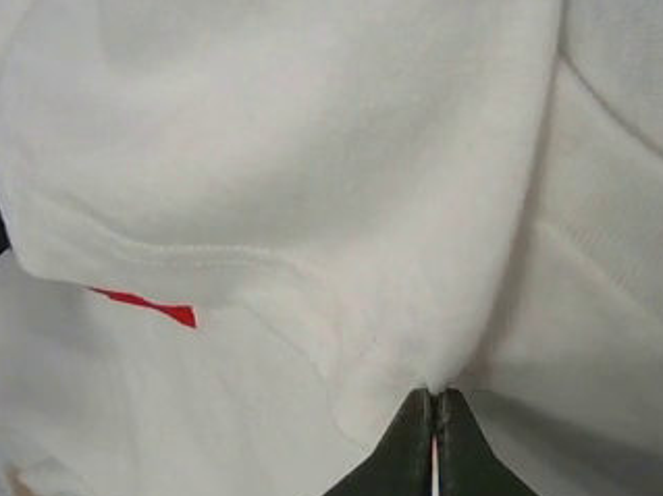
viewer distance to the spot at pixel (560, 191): 12.0 cm.
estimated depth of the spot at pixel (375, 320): 15.4 cm.
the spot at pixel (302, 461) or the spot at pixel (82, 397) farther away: The spot at pixel (82, 397).
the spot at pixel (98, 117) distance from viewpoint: 18.0 cm.
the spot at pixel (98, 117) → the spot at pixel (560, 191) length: 10.4 cm.
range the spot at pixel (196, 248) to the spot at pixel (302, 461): 6.4 cm.
